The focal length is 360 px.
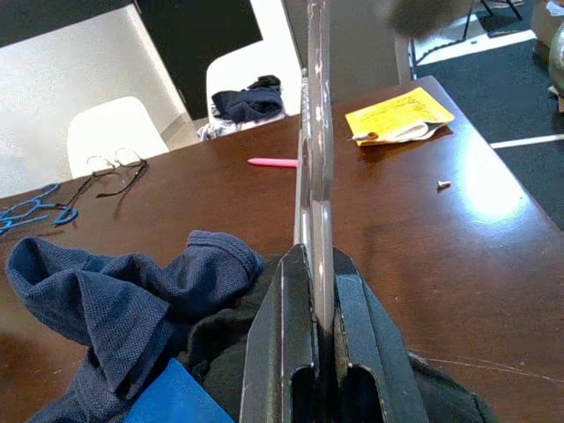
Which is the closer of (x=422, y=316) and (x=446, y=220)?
(x=422, y=316)

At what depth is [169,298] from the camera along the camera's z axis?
22.0 cm

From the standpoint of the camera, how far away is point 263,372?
0.209 ft

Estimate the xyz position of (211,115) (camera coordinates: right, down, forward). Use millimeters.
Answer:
(-222, -284, 1083)

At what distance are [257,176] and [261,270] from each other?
0.299 m

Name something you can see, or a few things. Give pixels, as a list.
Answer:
- wire (315, 159)

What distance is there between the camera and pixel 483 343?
0.231 meters

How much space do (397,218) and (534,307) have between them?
0.470 feet

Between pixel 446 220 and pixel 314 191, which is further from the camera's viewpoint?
pixel 446 220

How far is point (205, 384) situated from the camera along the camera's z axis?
0.175 meters

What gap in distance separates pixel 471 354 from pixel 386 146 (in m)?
0.306

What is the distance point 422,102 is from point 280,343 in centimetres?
54.1

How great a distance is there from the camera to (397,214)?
1.178ft

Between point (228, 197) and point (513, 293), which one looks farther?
point (228, 197)

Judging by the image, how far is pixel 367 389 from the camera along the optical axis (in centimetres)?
6.2

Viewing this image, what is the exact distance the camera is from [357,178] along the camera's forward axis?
436mm

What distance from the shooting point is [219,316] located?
0.210 m

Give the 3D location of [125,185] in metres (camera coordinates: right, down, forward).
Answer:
(-0.322, -0.043, 0.706)
